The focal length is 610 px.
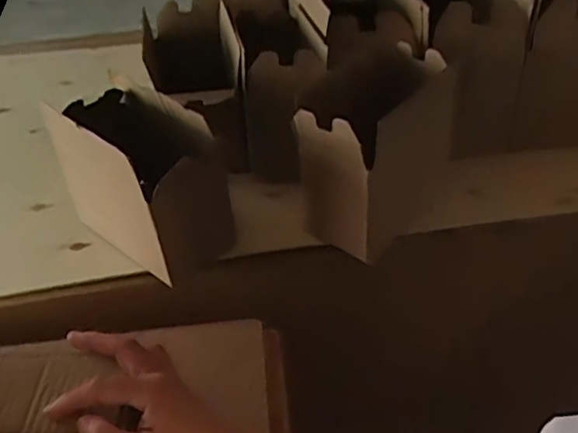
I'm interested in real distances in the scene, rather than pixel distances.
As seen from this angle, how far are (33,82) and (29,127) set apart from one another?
125 mm

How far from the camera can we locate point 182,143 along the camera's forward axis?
70.3 cm

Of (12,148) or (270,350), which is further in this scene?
(12,148)

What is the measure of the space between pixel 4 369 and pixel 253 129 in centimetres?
49.8

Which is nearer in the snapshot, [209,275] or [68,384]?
[68,384]

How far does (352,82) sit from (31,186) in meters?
0.50

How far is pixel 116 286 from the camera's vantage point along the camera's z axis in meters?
0.73

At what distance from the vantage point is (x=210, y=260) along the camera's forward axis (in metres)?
0.73

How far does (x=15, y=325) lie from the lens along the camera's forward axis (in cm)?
72.6

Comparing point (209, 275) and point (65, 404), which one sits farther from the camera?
point (209, 275)

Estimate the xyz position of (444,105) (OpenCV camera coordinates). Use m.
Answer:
(0.219, -0.156, 0.860)

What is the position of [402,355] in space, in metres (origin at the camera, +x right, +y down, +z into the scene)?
(0.192, 0.233, 1.029)

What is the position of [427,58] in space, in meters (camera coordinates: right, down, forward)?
(0.170, -0.194, 0.750)

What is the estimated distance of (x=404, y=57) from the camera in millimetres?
783

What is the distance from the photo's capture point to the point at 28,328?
72.9cm

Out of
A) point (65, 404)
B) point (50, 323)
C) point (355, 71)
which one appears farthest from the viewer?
point (355, 71)

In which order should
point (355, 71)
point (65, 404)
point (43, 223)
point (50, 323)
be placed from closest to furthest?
1. point (65, 404)
2. point (50, 323)
3. point (43, 223)
4. point (355, 71)

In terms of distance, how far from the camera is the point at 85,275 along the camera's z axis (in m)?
0.77

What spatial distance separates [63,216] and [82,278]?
0.11m

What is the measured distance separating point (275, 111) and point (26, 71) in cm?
55.3

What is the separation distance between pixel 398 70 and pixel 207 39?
0.33m

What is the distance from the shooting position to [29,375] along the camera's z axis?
45.1cm

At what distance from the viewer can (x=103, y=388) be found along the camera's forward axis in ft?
1.33
